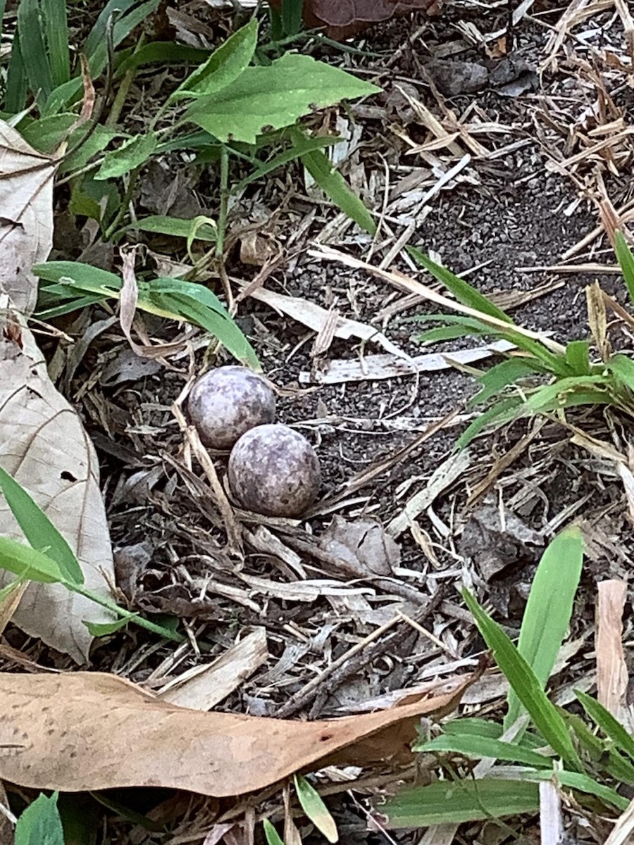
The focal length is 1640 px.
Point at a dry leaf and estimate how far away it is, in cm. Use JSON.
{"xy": [324, 317], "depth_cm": 46.6}
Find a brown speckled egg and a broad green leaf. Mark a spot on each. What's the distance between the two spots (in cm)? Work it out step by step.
Brown speckled egg: at (274, 472), depth ~ 40.8 cm
Broad green leaf: at (548, 610), depth ~ 36.0 cm
Gap across the image ~ 6.8 cm
Depth gap = 40.8 - 36.0 = 4.8 cm
Straight-line distance = sqrt(gap across the image**2 + depth gap**2) = sqrt(6.8**2 + 4.8**2) = 8.3 cm
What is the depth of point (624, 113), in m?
0.491
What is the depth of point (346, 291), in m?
0.474
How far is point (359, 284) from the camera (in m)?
0.475
